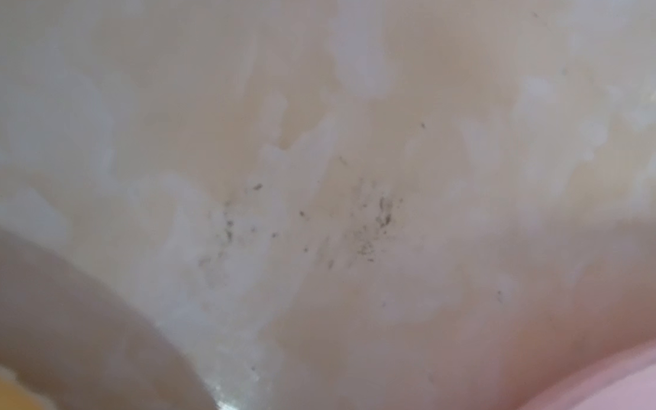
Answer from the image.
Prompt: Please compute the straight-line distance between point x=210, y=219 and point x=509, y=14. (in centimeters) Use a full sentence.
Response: The 3D distance between point x=210, y=219 and point x=509, y=14 comes to 8.7cm.

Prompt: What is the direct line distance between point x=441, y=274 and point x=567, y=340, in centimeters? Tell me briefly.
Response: Straight-line distance, point x=441, y=274 to point x=567, y=340: 4.0cm.

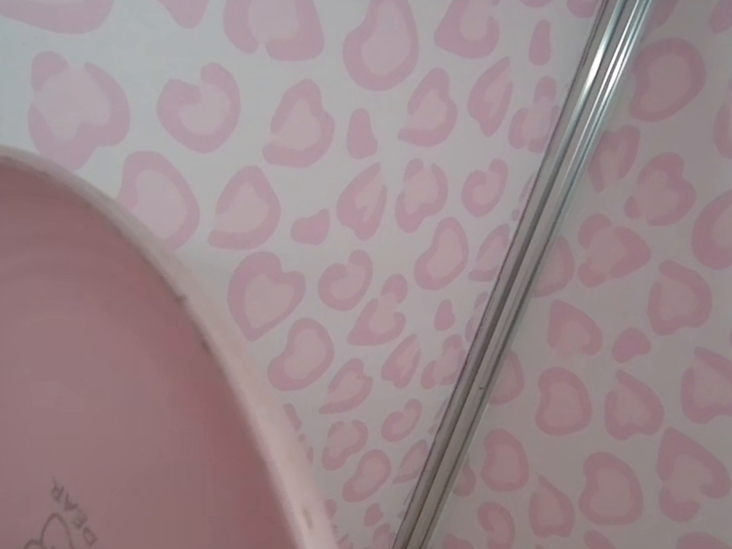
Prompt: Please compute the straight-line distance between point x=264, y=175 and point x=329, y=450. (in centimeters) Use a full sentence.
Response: The 3D distance between point x=264, y=175 and point x=329, y=450 comes to 29.7cm.

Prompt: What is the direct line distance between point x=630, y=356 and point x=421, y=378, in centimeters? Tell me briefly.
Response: Straight-line distance, point x=630, y=356 to point x=421, y=378: 21.9cm.

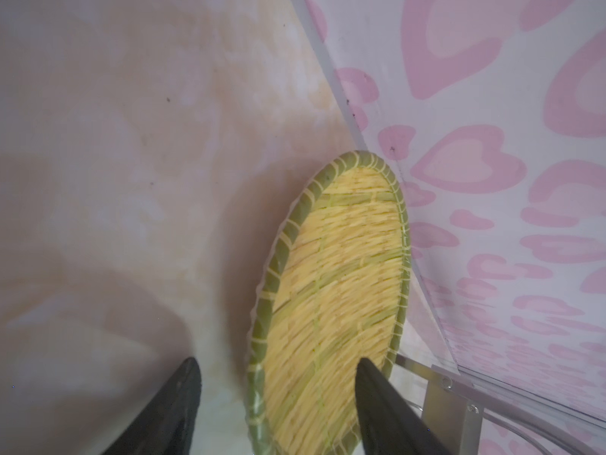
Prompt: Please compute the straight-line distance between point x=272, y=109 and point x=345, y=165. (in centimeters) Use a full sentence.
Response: The 3D distance between point x=272, y=109 and point x=345, y=165 comes to 4.3cm.

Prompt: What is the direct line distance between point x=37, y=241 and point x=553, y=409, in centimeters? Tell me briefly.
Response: Straight-line distance, point x=37, y=241 to point x=553, y=409: 112.2cm.

